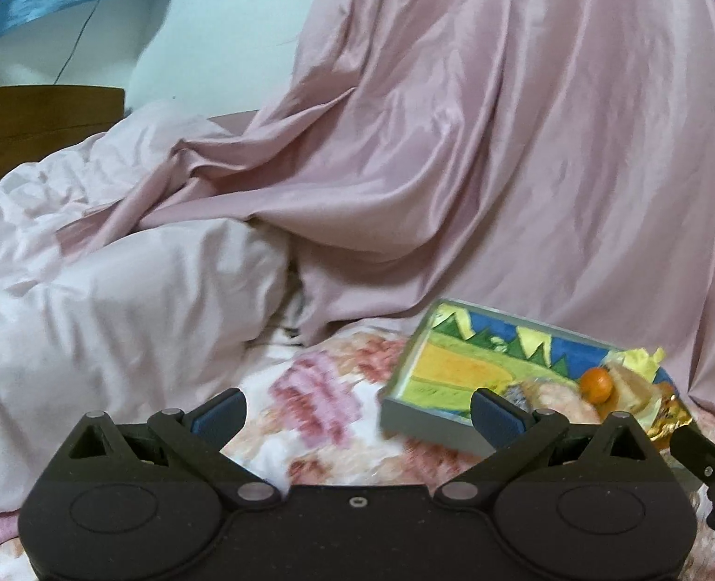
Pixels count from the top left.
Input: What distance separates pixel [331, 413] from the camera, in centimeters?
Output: 32.8
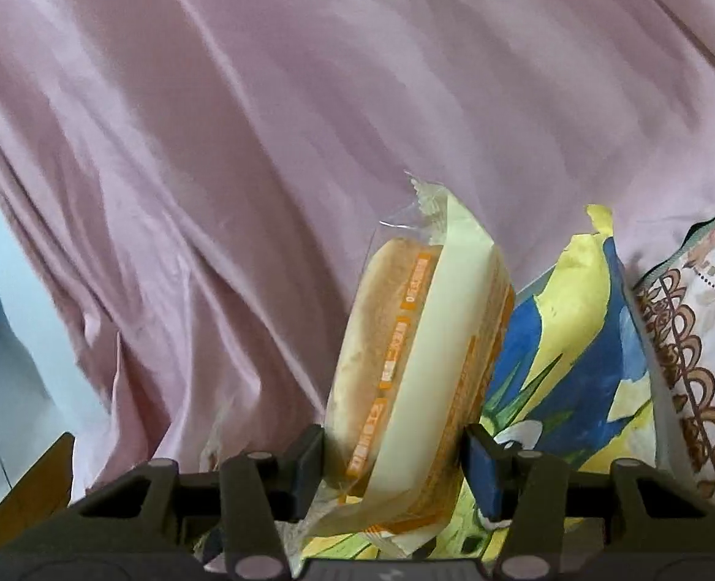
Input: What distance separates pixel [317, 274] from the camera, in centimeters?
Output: 57.1
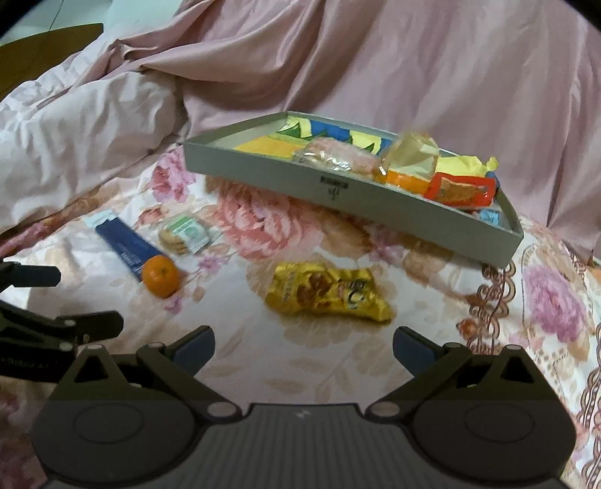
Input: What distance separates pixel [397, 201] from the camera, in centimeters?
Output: 20.3
